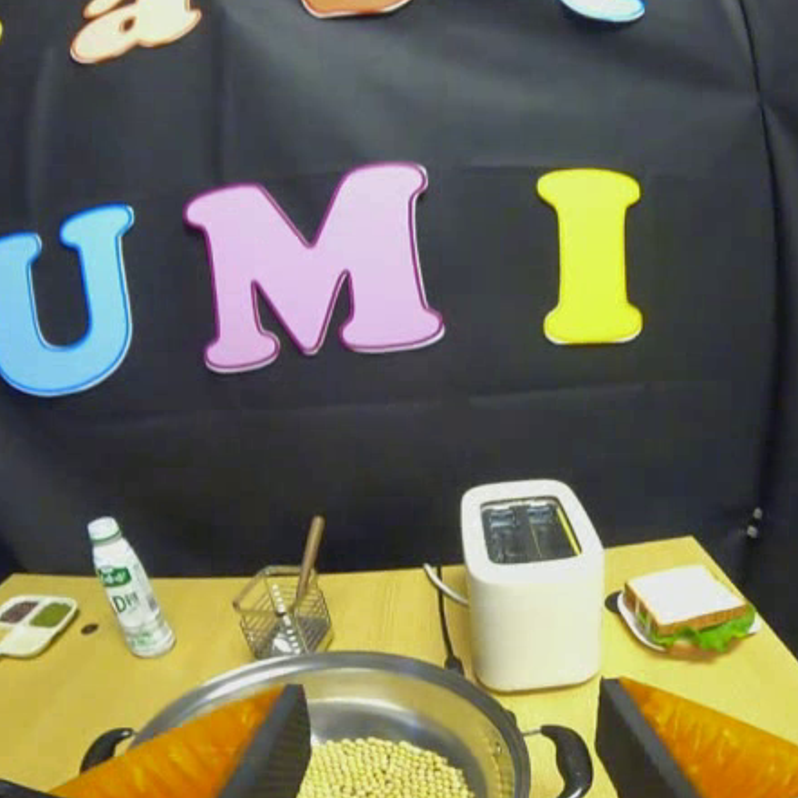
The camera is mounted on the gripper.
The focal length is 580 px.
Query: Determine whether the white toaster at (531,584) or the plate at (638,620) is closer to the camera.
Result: the white toaster
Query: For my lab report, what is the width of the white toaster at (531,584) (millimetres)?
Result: 122 mm
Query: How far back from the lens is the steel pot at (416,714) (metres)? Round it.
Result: 0.42 m
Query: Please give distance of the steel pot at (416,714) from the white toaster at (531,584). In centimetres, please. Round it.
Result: 16 cm
